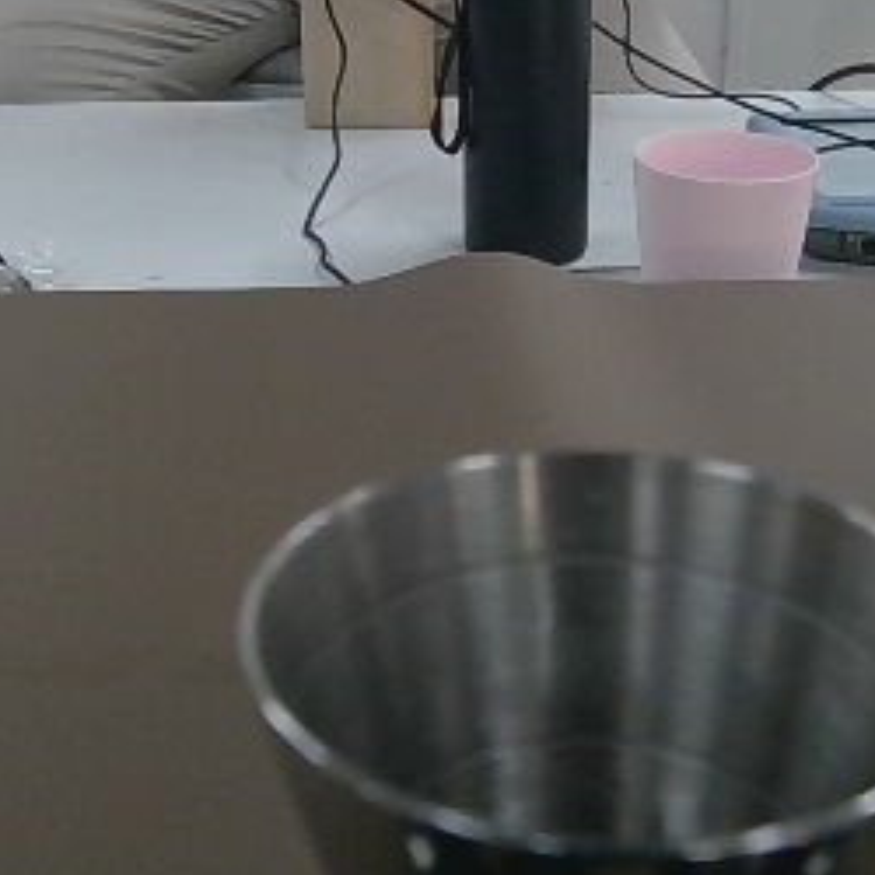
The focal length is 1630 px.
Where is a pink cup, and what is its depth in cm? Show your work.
Position in the image: (719, 190)
Opposite edges: (638, 204), (810, 204)
Size in the image = 810 − 638 = 172 px
Real size ≈ 6.8 cm
Depth = focal length × real size / size in the image = 1630 × 6.8 / 172 = 64.4 cm
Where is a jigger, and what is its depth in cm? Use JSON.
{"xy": [621, 715], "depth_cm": 21.8}
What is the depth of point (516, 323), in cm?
54.4
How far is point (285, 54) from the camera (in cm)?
153.3
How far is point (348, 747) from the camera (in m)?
0.206
